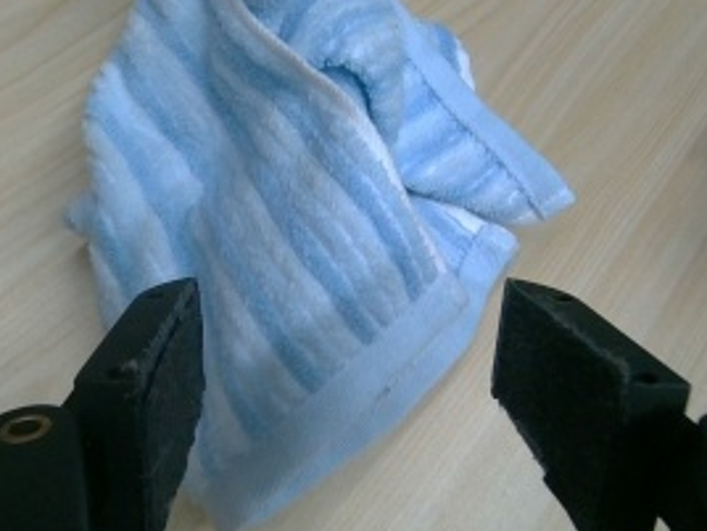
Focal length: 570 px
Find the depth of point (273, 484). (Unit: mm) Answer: 140 mm
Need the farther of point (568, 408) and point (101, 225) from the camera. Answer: point (101, 225)
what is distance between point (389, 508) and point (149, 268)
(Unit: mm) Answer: 109 mm
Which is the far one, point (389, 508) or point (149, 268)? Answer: point (389, 508)
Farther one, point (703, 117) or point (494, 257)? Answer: point (703, 117)
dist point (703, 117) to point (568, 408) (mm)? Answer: 282 mm
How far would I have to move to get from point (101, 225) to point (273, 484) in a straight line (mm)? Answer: 87 mm
